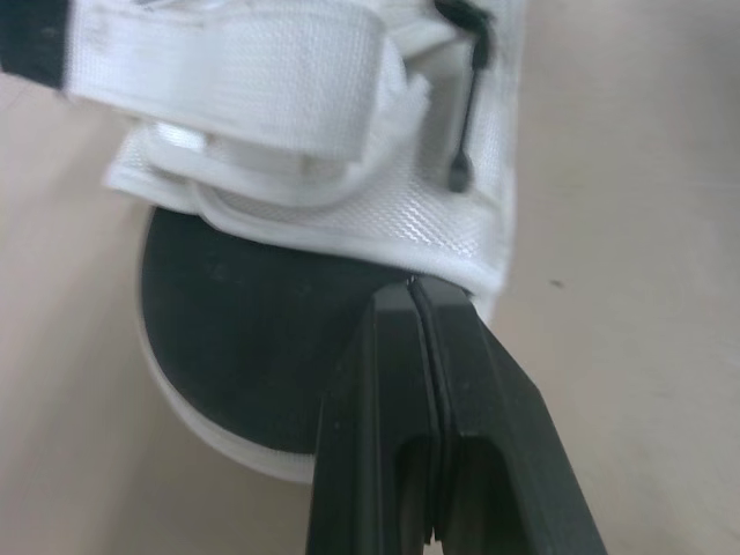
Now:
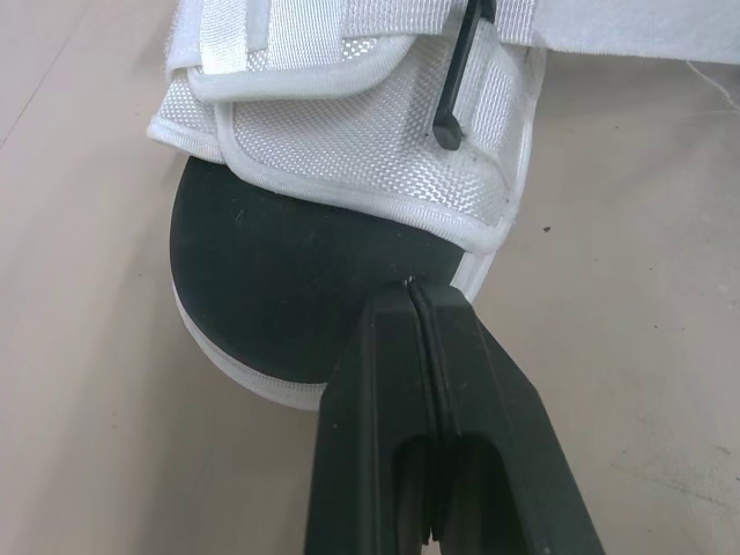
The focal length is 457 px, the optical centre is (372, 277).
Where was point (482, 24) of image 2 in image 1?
moved
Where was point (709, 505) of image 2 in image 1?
out of view
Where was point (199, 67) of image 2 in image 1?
moved
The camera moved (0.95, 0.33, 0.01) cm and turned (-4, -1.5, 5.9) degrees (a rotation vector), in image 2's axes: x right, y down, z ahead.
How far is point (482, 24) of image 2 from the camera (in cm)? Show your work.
Same point in image 1: it moved, so can't triangulate
Estimated depth: about 9.6 cm
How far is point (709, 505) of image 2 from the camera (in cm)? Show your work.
Same point in image 1: out of view, so can't triangulate
Estimated depth: about 8.6 cm
